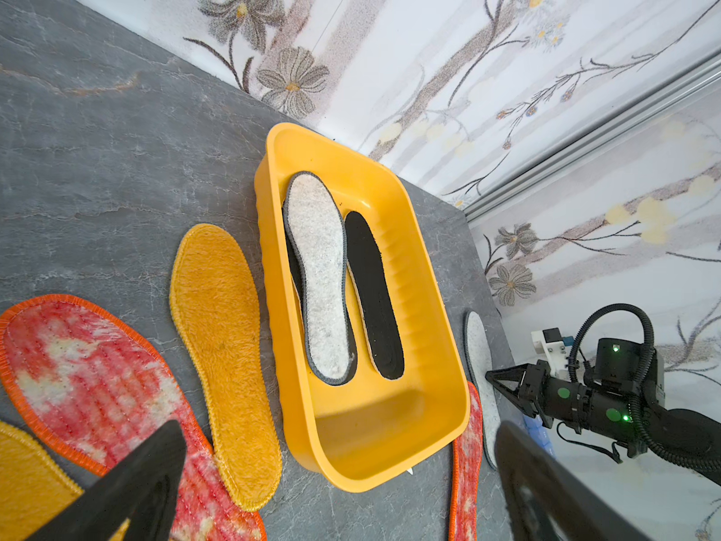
Give an estimate of the distance between point <484, 435> and the storage box at <371, 439>.
Approx. 10.5 inches
Give an estimate of the distance between point <159, 133> and point <322, 465>.
Approx. 13.0 inches
Give an estimate of the distance between point <435, 202> and point <605, 225>.
Approx. 14.4 inches
Give an estimate of the distance between point <609, 428> and point <263, 485>.
Approx. 17.1 inches
How far is the storage box at <371, 439> from me, looking through this camera?
Approx. 13.0 inches
Pick the farther one: point <609, 428> or point <159, 133>.
Point <609, 428>
